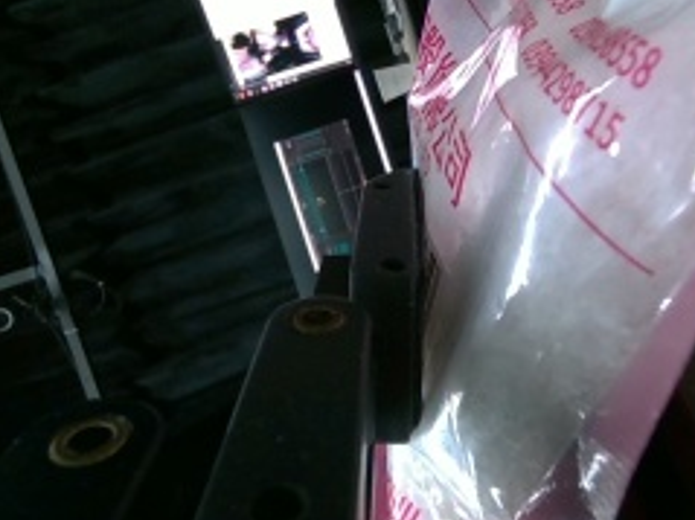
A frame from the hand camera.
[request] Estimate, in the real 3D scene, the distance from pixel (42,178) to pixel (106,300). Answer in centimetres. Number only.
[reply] 66.6
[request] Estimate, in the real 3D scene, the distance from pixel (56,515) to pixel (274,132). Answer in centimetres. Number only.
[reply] 219.5
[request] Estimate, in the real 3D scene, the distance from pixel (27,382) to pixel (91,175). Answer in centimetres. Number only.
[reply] 111.1
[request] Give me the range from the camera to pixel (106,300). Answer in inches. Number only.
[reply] 128.4
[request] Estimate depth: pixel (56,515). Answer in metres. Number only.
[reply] 0.055
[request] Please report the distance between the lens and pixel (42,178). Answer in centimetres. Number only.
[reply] 323.3
